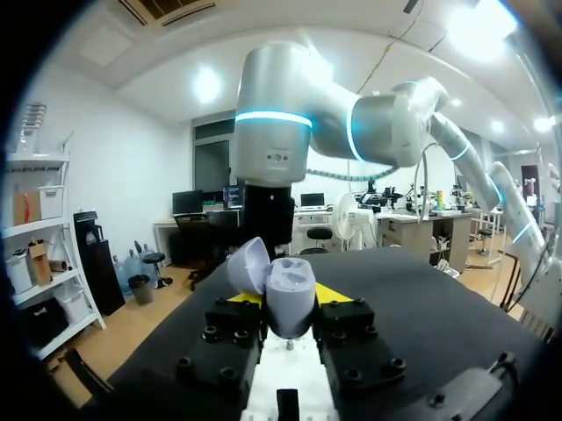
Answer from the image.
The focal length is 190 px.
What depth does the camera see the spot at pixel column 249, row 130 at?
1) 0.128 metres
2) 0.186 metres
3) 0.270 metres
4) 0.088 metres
2)
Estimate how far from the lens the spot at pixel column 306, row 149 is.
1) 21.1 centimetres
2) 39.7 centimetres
1)
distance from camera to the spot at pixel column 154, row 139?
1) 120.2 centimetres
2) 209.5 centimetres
2)
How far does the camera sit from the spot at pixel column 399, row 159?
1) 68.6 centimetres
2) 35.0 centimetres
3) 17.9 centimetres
3)
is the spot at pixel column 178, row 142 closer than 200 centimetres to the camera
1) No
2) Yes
1)
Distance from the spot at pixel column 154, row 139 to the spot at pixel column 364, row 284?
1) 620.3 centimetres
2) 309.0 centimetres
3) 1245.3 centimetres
2)
